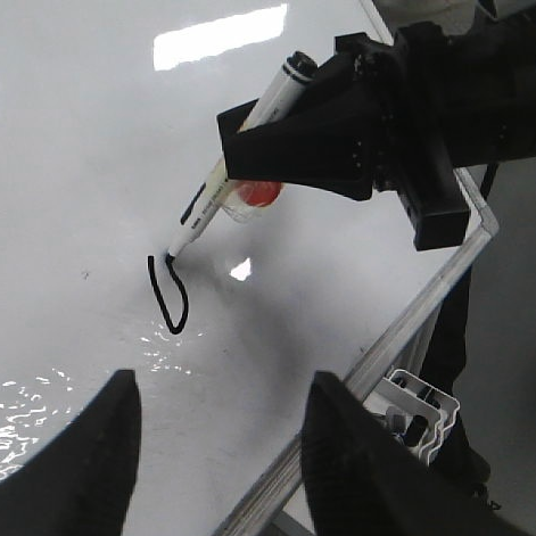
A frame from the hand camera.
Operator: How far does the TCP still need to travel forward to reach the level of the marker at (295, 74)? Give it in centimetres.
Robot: 16.6
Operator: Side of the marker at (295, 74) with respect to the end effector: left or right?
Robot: right
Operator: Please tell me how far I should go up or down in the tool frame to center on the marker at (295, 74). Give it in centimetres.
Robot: up 5.7
